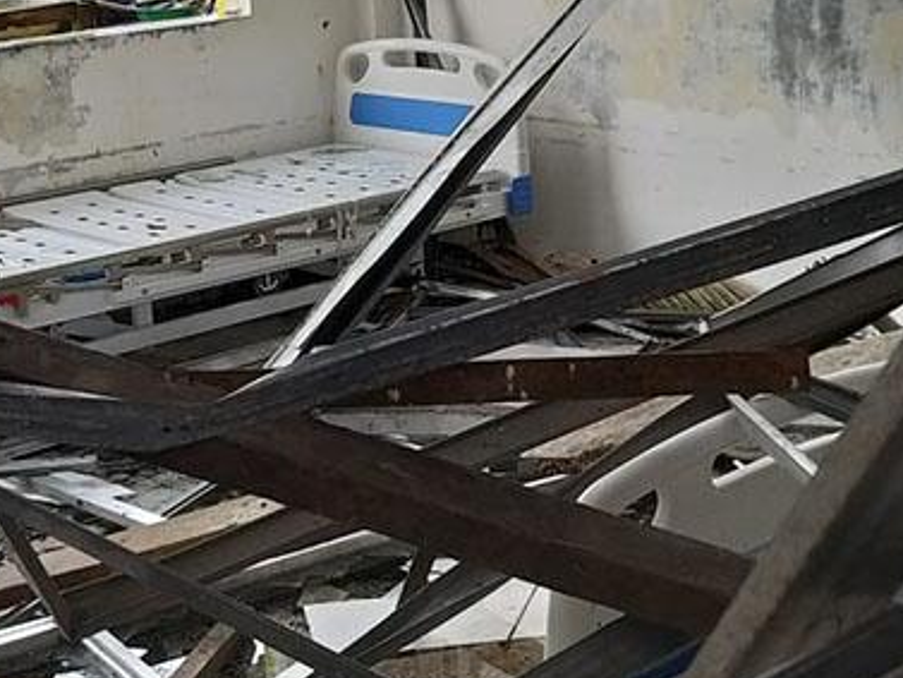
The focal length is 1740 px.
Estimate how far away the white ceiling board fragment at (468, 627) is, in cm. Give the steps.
Opposite edges: (308, 632), (549, 607)
Actual size ≈ 39.7 cm
Size in pixels = √((549 - 308)² + (632 - 607)²) = 242 px
Depth = focal length × actual size / size in pixels = 1740 × 39.7 / 242 = 285.4 cm
